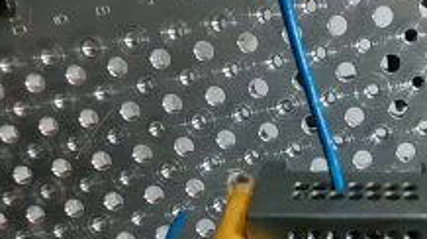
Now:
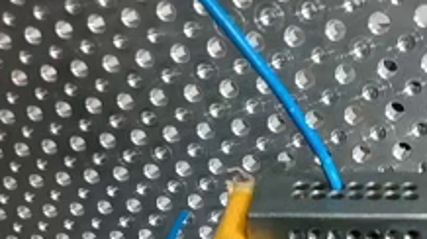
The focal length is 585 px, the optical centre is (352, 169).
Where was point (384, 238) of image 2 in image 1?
moved
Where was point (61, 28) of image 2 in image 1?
out of view
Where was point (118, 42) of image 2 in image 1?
out of view
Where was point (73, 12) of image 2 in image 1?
out of view
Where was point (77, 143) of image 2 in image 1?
out of view
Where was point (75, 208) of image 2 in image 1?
out of view
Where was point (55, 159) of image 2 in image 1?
out of view
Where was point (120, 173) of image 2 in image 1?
out of view
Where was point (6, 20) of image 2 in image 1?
out of view
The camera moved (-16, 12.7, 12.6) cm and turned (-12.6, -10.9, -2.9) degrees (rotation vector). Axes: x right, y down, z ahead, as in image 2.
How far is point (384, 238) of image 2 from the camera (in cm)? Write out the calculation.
Same point in image 1: it moved, so can't triangulate
Depth ≈ 11.9 cm
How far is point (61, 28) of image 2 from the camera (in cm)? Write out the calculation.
Same point in image 1: out of view, so can't triangulate
Depth ≈ 29.8 cm
